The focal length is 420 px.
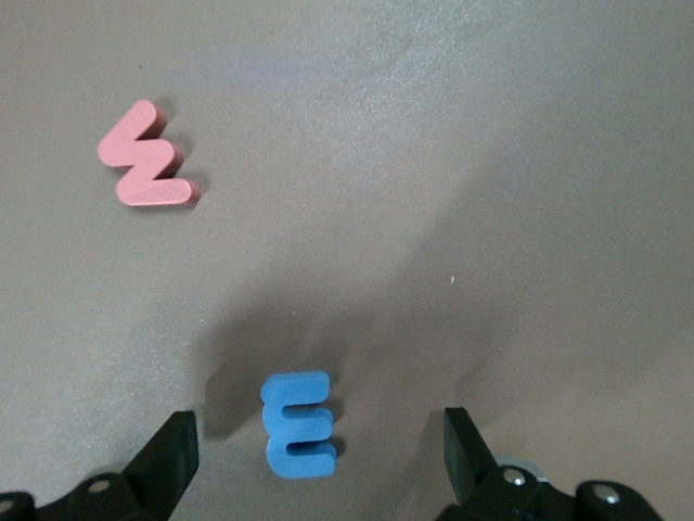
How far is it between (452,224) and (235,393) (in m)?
0.099

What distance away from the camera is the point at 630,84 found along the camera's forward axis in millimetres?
143

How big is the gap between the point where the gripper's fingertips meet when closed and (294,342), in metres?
0.034

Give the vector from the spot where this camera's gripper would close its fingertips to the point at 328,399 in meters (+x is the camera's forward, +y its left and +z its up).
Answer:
(-0.011, -0.003, 0.009)

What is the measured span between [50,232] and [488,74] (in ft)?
0.536

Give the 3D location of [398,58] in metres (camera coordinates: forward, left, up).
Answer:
(0.143, -0.017, 0.070)

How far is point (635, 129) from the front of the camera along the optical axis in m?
0.145

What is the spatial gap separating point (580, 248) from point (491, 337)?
45 millimetres

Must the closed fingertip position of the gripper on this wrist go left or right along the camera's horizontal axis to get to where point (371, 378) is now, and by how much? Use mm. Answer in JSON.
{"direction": "right", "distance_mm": 19}

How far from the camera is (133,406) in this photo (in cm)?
15.4

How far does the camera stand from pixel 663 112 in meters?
0.144

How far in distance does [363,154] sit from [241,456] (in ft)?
0.390

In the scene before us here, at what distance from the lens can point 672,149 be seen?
0.145 meters

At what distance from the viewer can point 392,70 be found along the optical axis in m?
0.143

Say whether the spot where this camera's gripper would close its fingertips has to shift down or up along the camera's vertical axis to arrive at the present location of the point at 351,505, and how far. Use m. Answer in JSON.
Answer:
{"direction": "down", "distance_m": 0.032}

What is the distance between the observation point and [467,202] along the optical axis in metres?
0.147

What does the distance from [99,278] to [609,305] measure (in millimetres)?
184

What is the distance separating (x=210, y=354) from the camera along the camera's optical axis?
15.2 cm

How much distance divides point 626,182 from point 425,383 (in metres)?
0.101

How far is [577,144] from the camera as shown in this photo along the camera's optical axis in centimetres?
14.5

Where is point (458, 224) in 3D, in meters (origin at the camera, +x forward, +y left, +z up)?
(0.148, -0.038, 0.013)

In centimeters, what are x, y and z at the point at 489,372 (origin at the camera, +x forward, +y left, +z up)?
(15.2, -5.1, -4.0)
